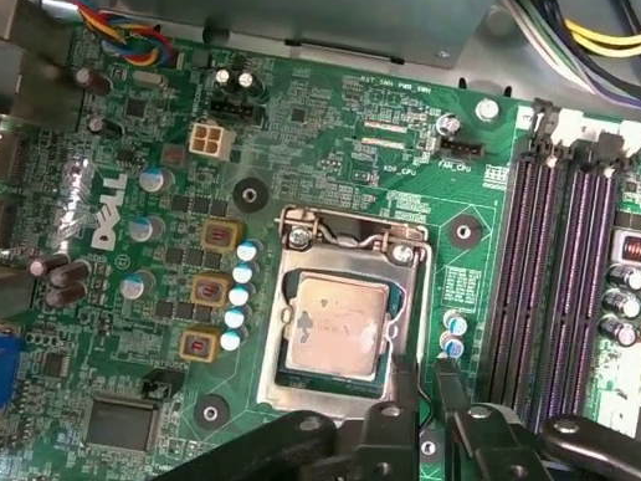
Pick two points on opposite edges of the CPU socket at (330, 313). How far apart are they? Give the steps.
True size ~ 5.2 cm
Opposite edges: (272, 306), (424, 325)
Apparent size = sqrt((424 - 272)**2 + (325 - 306)**2) = 153 px
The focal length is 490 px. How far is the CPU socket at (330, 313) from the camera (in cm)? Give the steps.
Depth = focal length * true size / apparent size = 490 * 5.2 / 153 = 16.7 cm
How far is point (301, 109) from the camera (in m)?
0.17
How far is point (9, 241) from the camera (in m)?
0.16
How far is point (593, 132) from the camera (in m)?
0.17
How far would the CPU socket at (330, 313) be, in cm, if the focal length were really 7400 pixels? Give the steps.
Depth = focal length * true size / apparent size = 7400 * 5.2 / 153 = 251.5 cm
